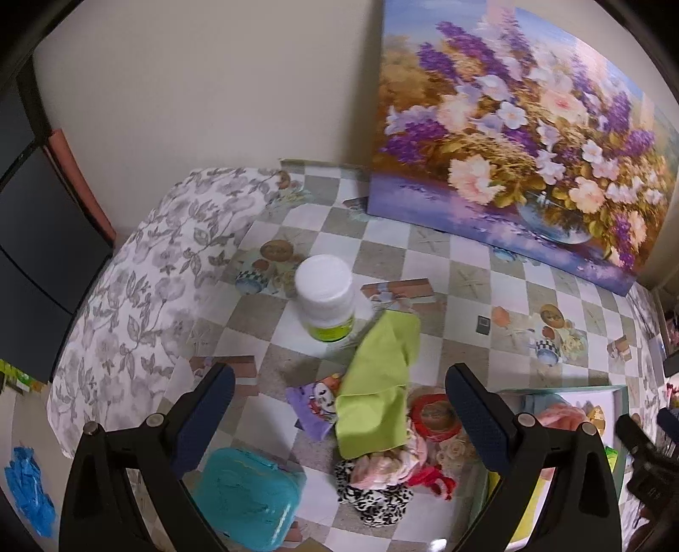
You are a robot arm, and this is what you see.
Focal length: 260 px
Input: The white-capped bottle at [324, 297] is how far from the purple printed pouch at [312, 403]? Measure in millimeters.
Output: 102 mm
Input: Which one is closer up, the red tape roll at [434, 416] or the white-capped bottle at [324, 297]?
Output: the white-capped bottle
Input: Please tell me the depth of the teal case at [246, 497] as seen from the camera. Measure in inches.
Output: 5.6 in
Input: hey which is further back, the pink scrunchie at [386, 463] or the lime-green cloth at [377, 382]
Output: the lime-green cloth
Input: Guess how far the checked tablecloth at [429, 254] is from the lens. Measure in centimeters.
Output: 35.9 cm
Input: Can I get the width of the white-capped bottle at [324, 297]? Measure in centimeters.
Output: 5.2 cm
